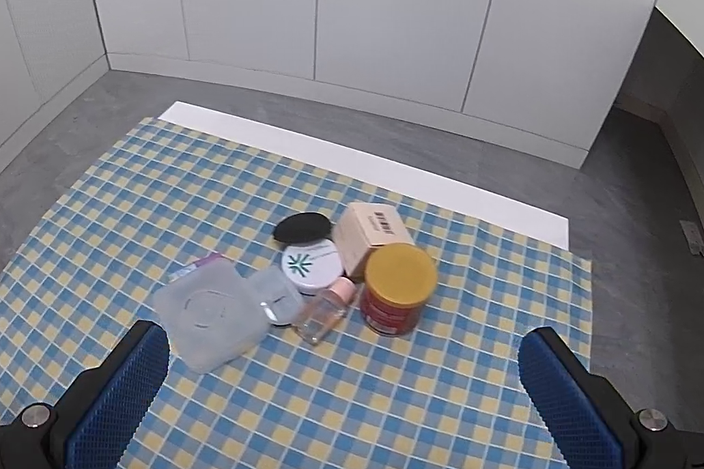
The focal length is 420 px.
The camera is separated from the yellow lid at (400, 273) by 319 millimeters.
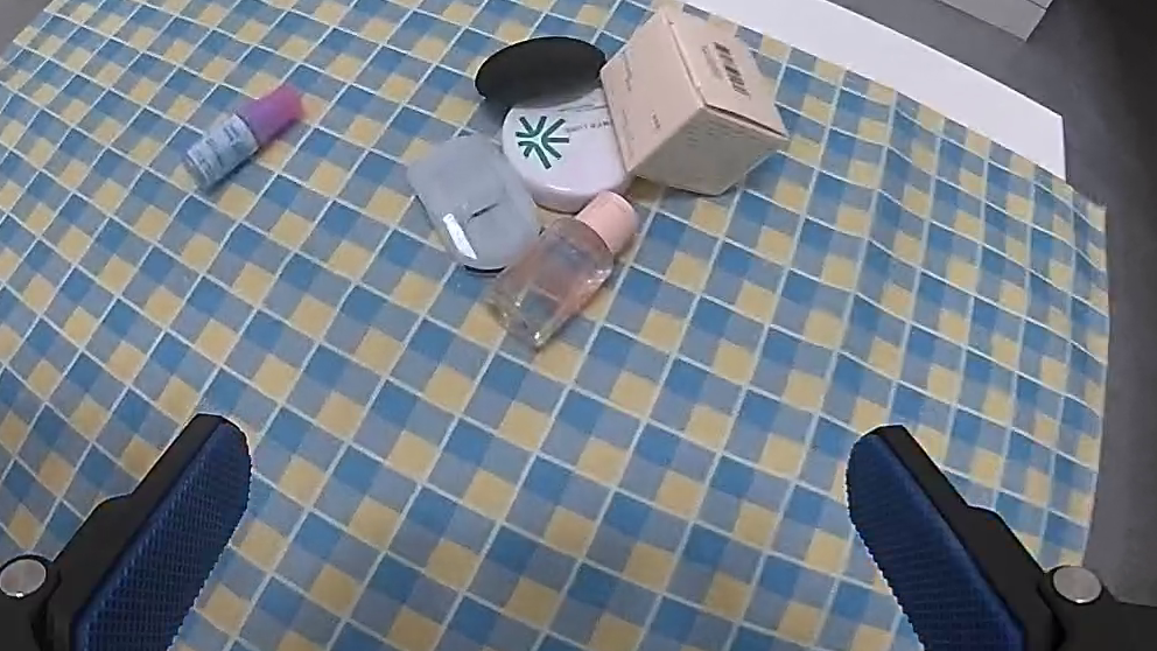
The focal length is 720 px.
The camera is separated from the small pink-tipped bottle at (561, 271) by 255 millimeters.
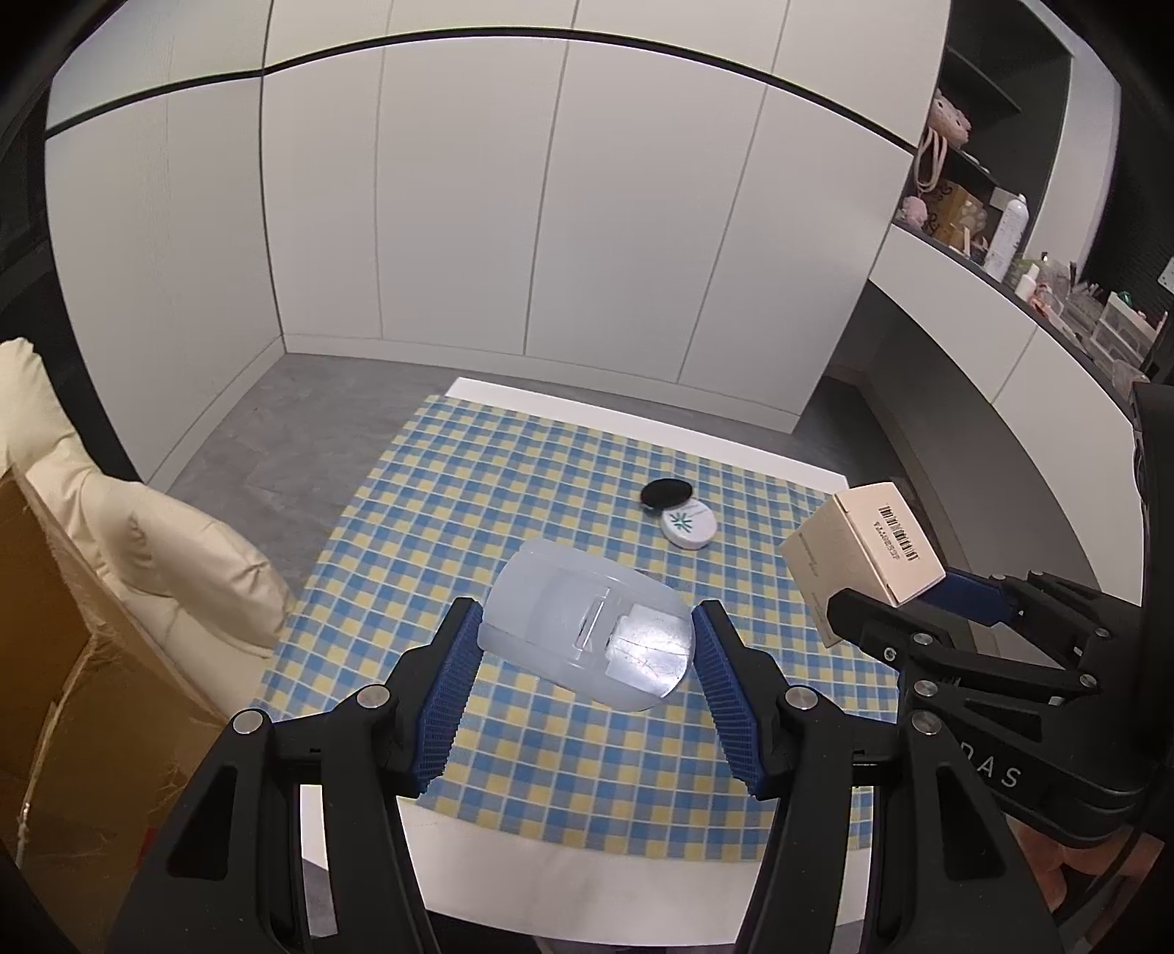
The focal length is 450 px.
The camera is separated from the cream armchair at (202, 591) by 275 millimeters.
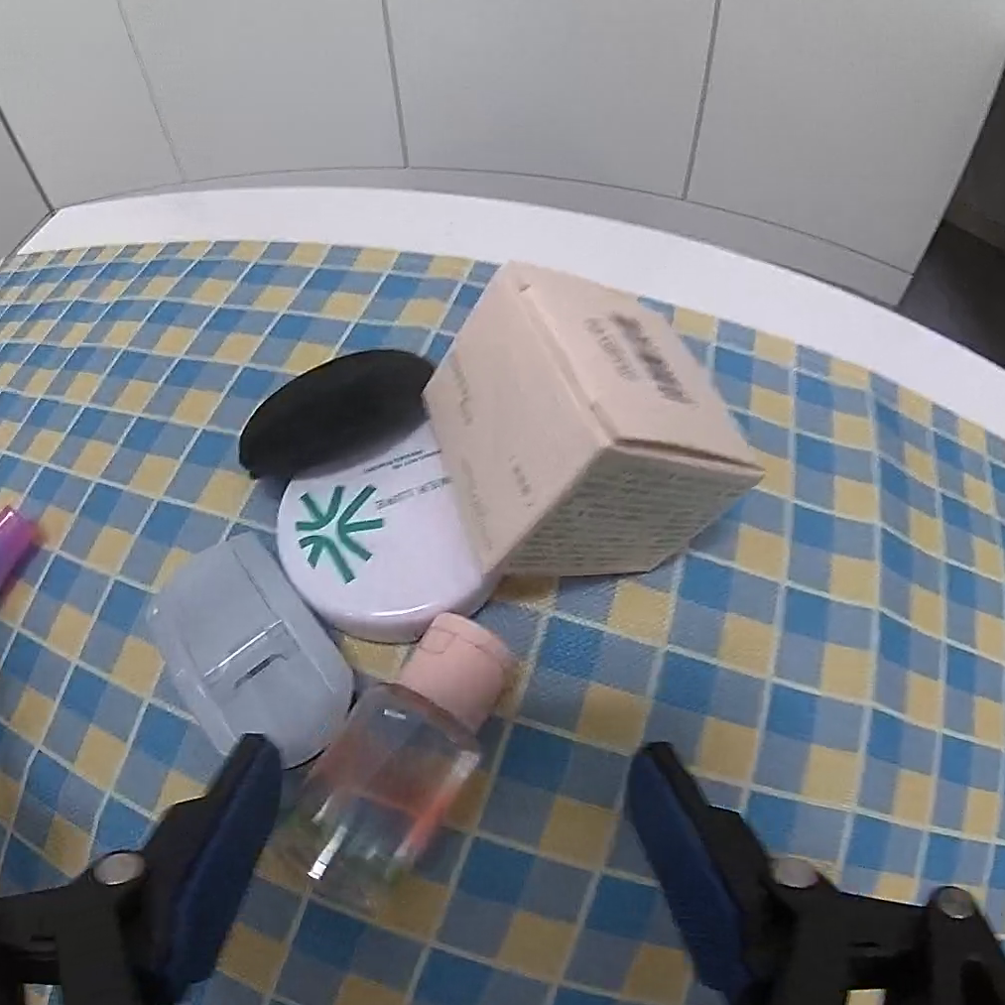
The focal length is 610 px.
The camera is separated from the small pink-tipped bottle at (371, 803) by 116 millimeters.
